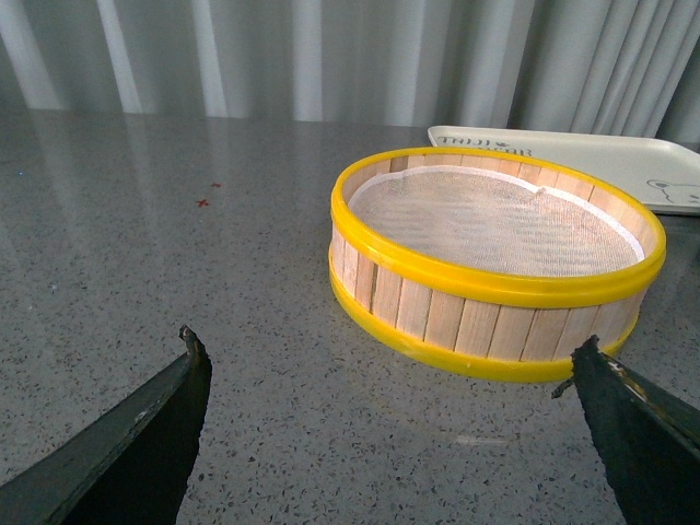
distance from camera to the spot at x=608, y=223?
330 mm.
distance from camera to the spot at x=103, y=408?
217 mm.
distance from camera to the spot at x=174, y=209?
419 mm.
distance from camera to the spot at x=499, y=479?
193 mm.
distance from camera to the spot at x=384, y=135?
700 mm.
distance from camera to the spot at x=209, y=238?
370 mm.
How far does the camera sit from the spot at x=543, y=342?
231 mm.
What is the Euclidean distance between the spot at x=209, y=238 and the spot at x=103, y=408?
181 mm.
